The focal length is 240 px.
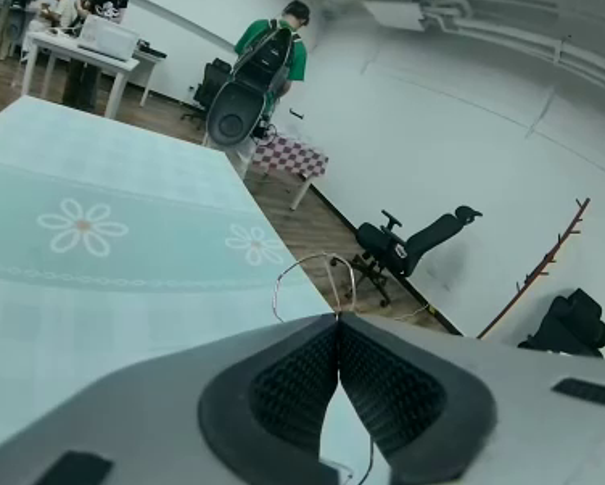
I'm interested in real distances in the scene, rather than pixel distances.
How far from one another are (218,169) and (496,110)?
9.402ft

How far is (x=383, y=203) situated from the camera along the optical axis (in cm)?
290.2

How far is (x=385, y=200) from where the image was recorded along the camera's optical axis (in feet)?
9.46

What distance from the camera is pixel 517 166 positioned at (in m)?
1.81

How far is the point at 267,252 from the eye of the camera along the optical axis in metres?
0.60

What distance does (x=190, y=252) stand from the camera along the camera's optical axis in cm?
47.1

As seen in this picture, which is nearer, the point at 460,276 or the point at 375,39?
the point at 460,276

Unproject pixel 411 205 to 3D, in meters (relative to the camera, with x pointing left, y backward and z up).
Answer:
(-1.273, -2.652, 0.411)

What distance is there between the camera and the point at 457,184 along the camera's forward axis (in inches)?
89.22

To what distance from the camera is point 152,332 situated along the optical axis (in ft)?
1.02

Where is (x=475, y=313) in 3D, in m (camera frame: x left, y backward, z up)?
(-1.740, -2.148, -0.798)

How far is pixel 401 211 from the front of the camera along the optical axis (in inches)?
107.81

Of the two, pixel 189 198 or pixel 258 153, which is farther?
pixel 258 153

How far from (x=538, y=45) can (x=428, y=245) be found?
230.5cm

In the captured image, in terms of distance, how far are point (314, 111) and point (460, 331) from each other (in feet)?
12.66

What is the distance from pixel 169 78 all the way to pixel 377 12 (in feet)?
11.52

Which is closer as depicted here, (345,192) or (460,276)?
(460,276)

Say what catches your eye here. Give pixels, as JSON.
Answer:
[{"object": "table", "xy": [7, 274]}, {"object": "glasses", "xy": [311, 260]}]
